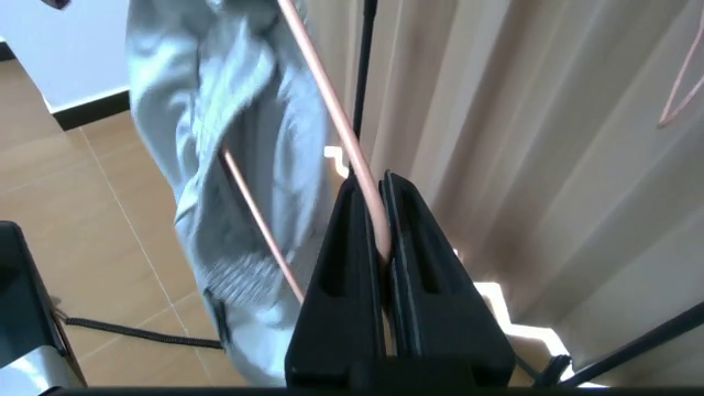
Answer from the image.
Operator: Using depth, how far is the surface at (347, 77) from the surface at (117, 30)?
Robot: ~42.8 inches
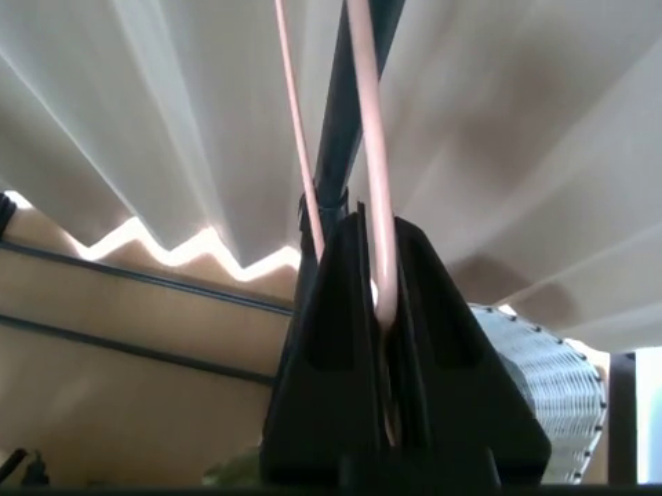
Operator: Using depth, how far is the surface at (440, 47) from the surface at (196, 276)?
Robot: ~29.9 inches
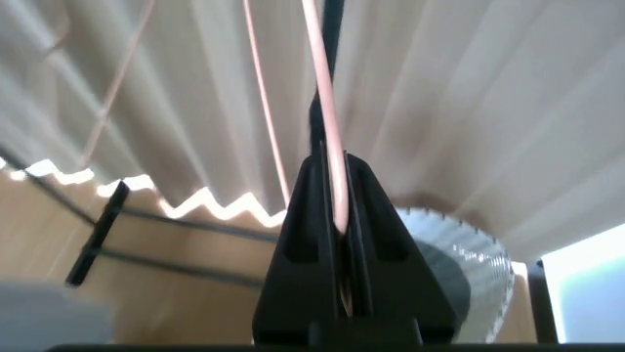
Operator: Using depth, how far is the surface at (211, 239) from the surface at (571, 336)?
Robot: ~42.8 inches
